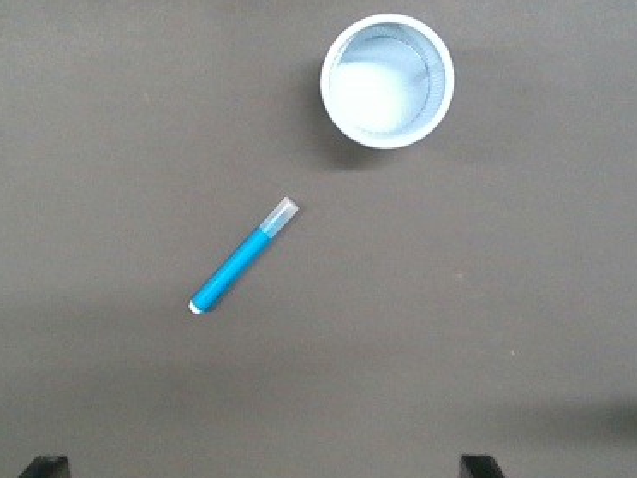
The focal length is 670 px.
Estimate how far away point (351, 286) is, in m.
0.587
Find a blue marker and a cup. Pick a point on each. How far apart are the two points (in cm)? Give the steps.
Blue marker: at (228, 273), depth ≈ 57.6 cm
Cup: at (387, 71), depth ≈ 52.8 cm
Difference across the image ≈ 21.0 cm
Depth difference = 57.6 - 52.8 = 4.8 cm
Distance = √(difference across the image² + depth difference²) = √(21.0² + 4.8²) = 21.5 cm
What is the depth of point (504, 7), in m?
0.528
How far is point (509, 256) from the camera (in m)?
0.572
